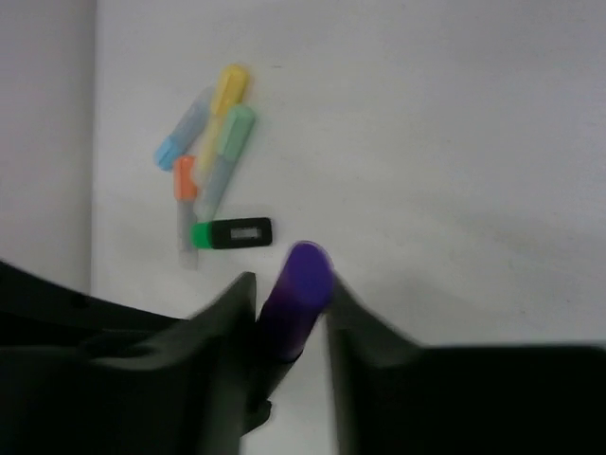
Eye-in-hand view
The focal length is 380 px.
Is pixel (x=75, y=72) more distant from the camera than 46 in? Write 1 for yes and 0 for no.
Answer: 0
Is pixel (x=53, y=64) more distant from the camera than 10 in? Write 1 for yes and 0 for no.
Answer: 1
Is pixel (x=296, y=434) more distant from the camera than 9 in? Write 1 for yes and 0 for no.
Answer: 1
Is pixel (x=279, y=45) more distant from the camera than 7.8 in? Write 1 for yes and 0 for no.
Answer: 1
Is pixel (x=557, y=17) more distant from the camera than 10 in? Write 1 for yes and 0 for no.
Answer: 0
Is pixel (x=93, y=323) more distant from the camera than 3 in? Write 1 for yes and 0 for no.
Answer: 1
